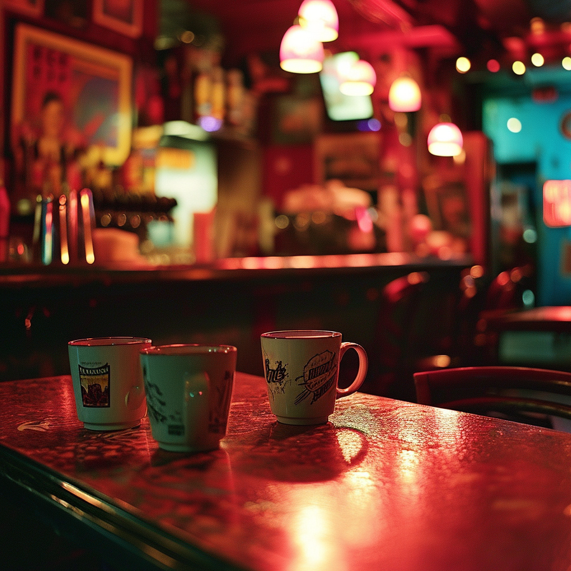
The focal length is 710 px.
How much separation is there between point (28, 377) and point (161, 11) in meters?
5.01

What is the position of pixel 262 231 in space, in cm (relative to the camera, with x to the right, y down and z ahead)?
(-24, -56, 731)

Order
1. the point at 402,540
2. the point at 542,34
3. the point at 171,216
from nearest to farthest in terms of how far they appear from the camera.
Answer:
the point at 402,540
the point at 171,216
the point at 542,34

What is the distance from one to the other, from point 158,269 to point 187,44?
4.32m

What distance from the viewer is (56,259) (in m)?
2.42

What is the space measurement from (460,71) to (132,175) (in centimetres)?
400

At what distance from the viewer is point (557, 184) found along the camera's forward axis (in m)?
10.6

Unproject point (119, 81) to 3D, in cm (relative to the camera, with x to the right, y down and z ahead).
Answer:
(-110, -136, 470)

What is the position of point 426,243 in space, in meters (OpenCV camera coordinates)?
(1.37, -0.40, 6.82)

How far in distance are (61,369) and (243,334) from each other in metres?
0.91

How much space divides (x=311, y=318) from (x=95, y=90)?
2282 millimetres

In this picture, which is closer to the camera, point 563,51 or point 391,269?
point 391,269

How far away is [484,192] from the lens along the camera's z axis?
7535 millimetres

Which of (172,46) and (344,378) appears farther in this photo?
(172,46)

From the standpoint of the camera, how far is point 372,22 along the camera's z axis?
21.7 ft

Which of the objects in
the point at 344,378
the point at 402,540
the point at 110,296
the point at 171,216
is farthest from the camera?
the point at 171,216

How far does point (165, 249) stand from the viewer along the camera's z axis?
19.3 feet

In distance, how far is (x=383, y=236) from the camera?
5.91 meters

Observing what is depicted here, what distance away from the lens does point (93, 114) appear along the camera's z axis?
4.52m

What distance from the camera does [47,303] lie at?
1958mm

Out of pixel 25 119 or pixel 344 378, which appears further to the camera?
pixel 25 119

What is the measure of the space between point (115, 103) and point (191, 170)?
80.7 inches

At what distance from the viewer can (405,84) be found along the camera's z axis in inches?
228
